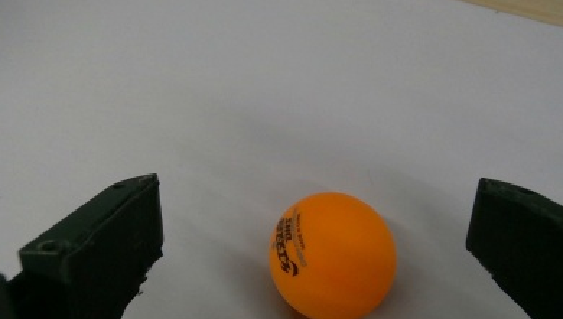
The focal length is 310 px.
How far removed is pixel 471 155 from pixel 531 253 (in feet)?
0.277

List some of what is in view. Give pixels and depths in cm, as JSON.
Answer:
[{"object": "glossy orange printed ping-pong ball", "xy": [334, 257], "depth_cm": 8.7}]

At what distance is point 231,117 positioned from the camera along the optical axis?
0.159 metres

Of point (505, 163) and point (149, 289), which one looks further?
point (505, 163)

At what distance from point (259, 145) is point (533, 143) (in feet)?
0.432

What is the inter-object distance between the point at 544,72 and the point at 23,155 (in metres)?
0.277

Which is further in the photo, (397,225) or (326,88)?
(326,88)

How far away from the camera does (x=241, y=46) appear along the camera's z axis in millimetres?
187

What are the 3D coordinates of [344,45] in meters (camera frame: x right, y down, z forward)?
(0.038, -0.068, 0.187)

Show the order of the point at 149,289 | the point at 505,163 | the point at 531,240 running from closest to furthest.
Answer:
the point at 531,240, the point at 149,289, the point at 505,163

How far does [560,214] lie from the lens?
0.223ft

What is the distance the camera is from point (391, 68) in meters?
0.177

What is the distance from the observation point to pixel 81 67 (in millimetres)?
182

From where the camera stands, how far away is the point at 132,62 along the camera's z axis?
0.601 feet

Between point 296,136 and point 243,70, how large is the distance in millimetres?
55

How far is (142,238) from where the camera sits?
0.069m

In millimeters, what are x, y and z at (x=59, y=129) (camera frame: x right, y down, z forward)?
(-112, -15, 158)

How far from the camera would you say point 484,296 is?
11.1cm
